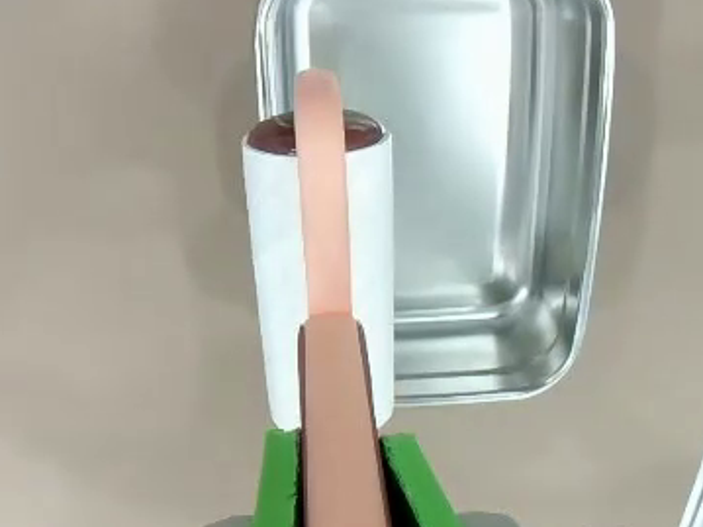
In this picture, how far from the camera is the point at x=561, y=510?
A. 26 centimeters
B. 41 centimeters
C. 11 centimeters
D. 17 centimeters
B. 41 centimeters

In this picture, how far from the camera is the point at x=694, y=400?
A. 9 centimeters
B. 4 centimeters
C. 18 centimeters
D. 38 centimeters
D. 38 centimeters

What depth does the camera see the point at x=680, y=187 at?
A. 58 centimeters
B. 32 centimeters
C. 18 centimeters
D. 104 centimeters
B. 32 centimeters

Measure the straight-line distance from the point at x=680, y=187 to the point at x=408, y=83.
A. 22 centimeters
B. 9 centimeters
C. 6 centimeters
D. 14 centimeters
D. 14 centimeters

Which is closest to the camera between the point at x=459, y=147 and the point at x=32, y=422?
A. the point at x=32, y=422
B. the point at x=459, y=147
B. the point at x=459, y=147

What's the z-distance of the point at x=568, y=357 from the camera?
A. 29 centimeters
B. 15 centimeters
A. 29 centimeters

